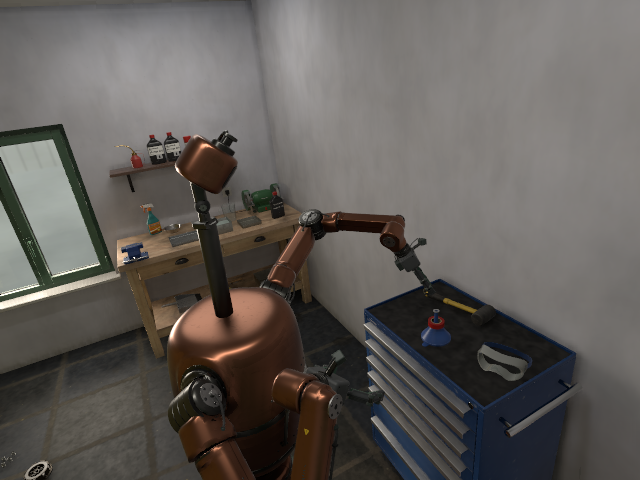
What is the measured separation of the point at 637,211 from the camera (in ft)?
3.501

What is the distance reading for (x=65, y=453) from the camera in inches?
92.46

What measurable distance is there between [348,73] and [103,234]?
2.387 m

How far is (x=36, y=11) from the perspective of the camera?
255.4 centimetres

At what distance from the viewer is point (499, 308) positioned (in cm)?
162.0

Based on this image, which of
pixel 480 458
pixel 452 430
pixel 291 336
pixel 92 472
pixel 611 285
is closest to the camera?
pixel 291 336

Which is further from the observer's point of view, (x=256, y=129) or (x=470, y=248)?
(x=256, y=129)

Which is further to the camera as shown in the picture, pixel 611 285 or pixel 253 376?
pixel 611 285

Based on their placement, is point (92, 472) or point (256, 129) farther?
point (256, 129)

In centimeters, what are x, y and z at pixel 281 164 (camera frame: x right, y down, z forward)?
(-35.8, -70.2, 352.5)

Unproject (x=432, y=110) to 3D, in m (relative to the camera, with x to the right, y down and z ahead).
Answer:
(0.492, -0.566, 1.657)

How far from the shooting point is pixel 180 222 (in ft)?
11.213

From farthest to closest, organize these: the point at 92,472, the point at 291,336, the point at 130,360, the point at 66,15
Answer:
the point at 130,360 > the point at 66,15 > the point at 92,472 > the point at 291,336

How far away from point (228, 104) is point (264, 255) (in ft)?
4.883

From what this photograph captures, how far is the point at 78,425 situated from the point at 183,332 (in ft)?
7.217

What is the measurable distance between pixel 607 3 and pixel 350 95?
1.347 m

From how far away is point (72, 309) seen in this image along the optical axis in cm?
323.0

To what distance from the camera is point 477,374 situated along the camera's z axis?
4.331 ft

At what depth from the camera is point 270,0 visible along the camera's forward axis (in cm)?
279.7

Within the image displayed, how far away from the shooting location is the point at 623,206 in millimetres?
1095

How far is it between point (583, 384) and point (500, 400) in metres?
0.409

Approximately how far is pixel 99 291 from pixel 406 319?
9.230 feet

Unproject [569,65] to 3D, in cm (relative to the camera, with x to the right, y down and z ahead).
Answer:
(73.8, -51.6, 112.2)
